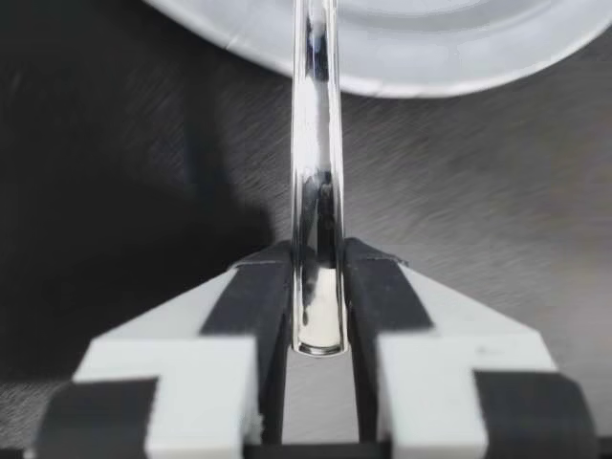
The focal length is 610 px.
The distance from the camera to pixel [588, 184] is 22.6 centimeters.
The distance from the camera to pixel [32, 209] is 15.5 centimeters.
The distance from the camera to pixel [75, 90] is 15.6 centimeters.
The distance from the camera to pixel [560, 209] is 22.3 centimeters.
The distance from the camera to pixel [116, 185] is 16.2 centimeters.
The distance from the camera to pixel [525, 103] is 21.0 centimeters.
